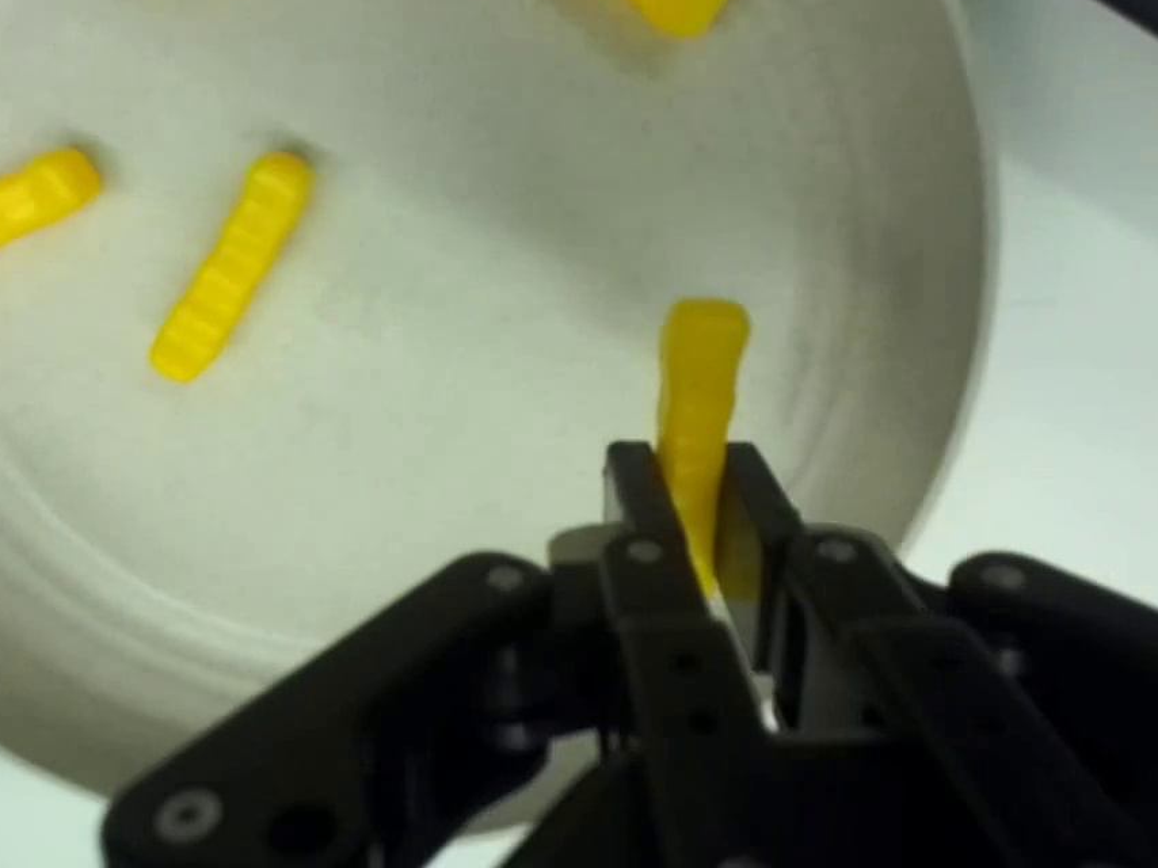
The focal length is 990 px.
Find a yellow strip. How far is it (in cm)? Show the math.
Location: (209, 309)
Edge pixels: (170, 379), (296, 156)
Apparent size = sqrt((296 - 170)^2 + (379 - 156)^2) = 256 px
Physical size: about 5.5 cm
Distance from the camera = focal length * physical size / apparent size = 990 * 5.5 / 256 = 21.3 cm
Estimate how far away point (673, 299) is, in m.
0.212
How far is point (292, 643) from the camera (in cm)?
24.4
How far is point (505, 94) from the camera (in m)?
0.198
